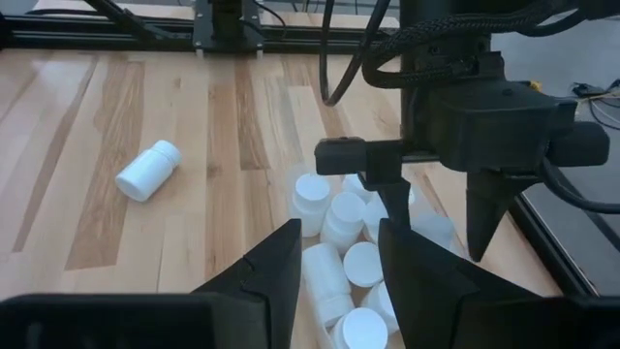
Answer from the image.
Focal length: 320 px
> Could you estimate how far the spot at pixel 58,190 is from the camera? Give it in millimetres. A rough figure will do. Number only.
362
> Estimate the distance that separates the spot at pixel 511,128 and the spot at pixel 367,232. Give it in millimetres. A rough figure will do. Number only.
183
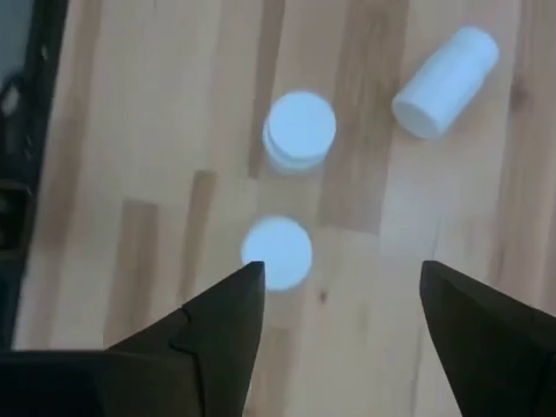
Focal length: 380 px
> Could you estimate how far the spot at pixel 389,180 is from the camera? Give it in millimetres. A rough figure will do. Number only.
267
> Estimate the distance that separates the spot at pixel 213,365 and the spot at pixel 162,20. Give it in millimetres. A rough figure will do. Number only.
261
